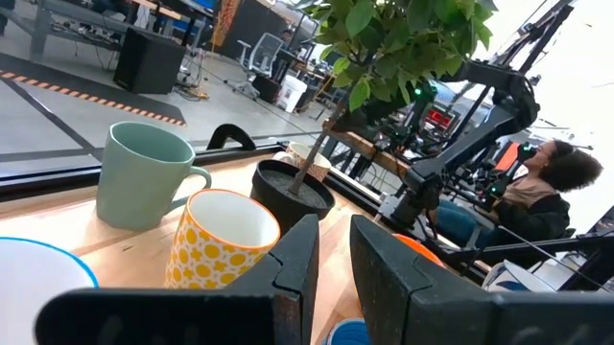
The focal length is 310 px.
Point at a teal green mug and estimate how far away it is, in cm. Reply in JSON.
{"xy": [125, 202], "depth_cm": 32.3}
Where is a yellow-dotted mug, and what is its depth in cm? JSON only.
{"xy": [226, 254], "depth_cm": 23.9}
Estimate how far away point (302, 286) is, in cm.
6.0
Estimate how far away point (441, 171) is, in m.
0.699
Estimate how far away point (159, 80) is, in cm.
326.0
